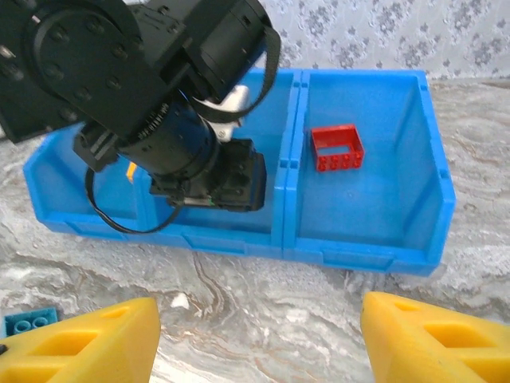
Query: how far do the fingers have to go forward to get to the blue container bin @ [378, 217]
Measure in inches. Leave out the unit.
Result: 10.7
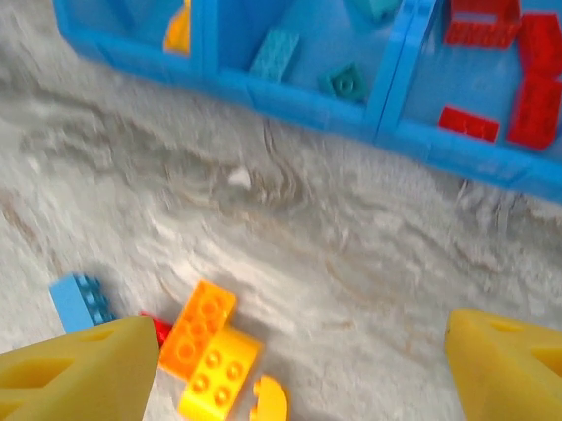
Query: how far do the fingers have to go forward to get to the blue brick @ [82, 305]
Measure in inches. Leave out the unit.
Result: 5.6
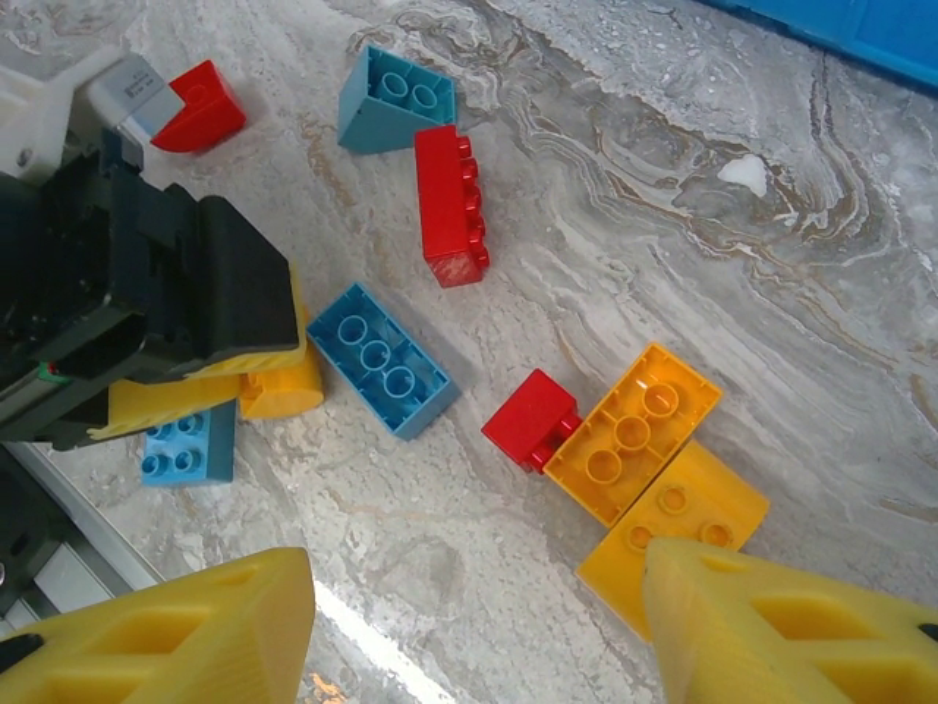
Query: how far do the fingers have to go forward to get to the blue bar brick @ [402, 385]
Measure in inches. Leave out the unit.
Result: 5.6
